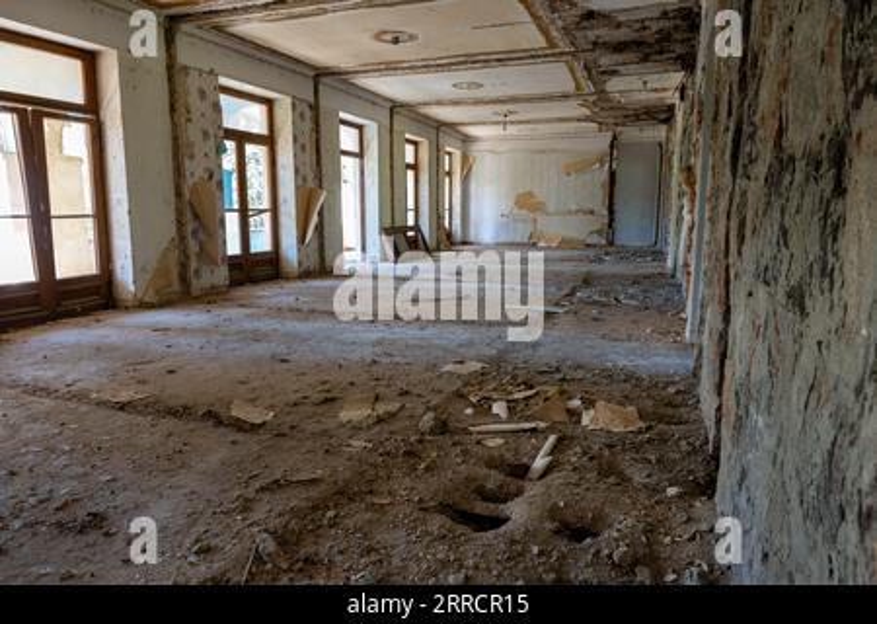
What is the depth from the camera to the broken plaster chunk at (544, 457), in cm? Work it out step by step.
Edge pixels: (557, 434), (532, 480)
True size across the line of sight ≈ 21.1 cm
Size in the image = √((557 - 532)² + (480 - 434)²) = 52 px
Focal length ≈ 600 px
Depth = focal length · true size / size in the image = 600 · 21.1 / 52 = 243.5 cm
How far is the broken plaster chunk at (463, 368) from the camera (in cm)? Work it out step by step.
Edge pixels: (441, 371), (486, 365)
True size across the line of sight ≈ 28.9 cm
Size in the image = √((486 - 441)² + (371 - 365)²) = 45 px
Depth = focal length · true size / size in the image = 600 · 28.9 / 45 = 385.3 cm
